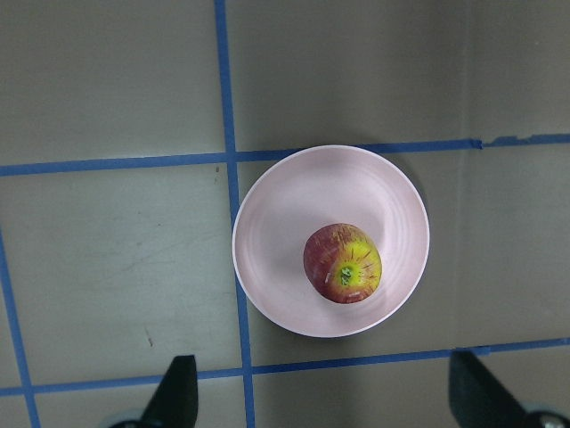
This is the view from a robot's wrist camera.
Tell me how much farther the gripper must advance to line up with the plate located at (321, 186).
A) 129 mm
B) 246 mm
B) 246 mm
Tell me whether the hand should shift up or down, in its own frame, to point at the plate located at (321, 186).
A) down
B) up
B) up
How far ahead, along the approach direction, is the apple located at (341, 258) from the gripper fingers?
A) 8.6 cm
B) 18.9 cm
B) 18.9 cm
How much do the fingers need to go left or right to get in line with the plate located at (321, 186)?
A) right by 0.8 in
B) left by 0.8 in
A) right by 0.8 in
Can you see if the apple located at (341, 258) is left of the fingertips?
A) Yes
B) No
B) No
